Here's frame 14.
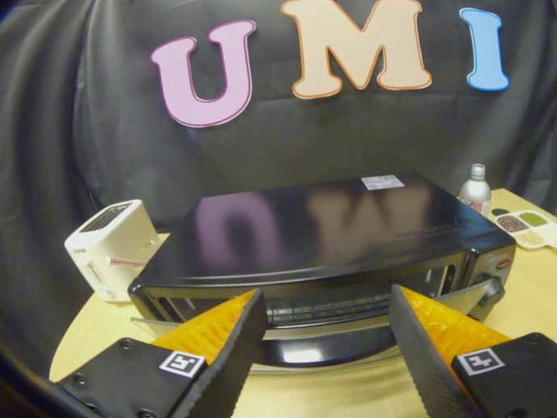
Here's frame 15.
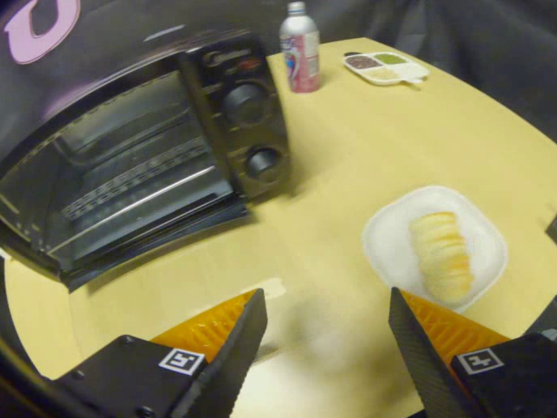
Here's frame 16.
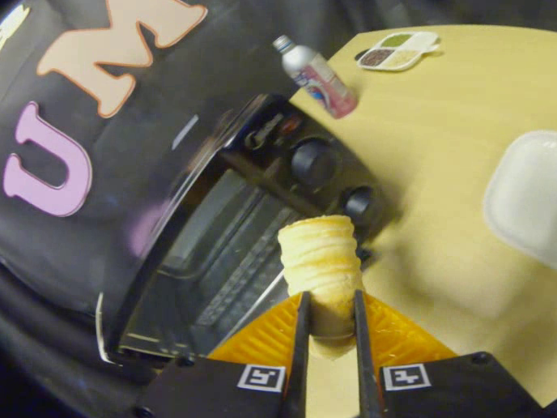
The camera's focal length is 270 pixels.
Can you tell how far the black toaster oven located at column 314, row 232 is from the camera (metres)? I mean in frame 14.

approx. 0.224 metres

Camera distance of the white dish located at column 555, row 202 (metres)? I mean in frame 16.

approx. 0.130 metres

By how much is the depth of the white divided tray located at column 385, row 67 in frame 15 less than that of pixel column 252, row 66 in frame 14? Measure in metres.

0.121 metres

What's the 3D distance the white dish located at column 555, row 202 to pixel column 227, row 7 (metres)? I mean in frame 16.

approx. 0.747 metres

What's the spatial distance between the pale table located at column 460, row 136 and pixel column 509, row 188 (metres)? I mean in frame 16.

approx. 0.103 metres

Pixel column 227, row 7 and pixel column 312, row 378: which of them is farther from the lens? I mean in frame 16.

pixel column 227, row 7

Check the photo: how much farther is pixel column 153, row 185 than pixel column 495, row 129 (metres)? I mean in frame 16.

approx. 0.425 metres

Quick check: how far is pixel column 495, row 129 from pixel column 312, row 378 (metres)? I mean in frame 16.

approx. 0.380 metres

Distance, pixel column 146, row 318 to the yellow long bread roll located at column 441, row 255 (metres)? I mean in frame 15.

approx. 0.296 metres

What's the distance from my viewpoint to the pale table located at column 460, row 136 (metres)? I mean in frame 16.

approx. 0.243 metres

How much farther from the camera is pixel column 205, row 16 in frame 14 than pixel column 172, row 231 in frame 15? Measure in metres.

0.227 metres

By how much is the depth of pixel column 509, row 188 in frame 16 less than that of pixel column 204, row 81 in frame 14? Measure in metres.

0.407 metres

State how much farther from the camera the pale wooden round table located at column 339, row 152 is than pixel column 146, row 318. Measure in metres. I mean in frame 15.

approx. 0.096 metres

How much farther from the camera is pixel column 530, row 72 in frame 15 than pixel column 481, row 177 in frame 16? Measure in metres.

0.195 metres

